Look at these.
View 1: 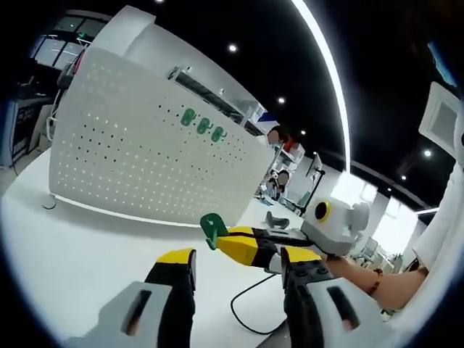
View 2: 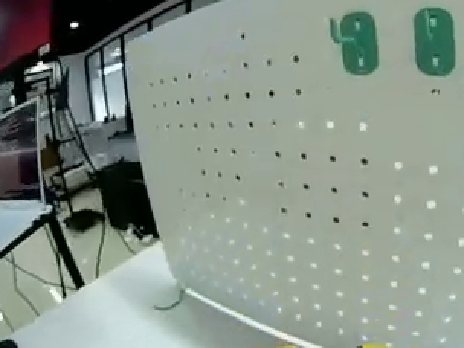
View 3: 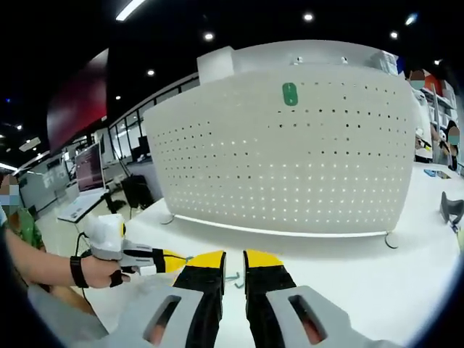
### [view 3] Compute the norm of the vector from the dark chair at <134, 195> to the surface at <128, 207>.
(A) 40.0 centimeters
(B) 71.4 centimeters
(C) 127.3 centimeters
A

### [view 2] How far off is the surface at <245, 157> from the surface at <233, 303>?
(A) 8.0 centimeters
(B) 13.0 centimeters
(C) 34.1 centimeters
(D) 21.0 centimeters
D

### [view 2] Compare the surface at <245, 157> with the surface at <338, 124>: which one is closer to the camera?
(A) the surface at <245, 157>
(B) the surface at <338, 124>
B

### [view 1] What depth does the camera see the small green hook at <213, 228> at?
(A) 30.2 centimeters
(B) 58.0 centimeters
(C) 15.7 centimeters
C

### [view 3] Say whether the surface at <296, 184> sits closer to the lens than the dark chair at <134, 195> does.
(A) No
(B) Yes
B

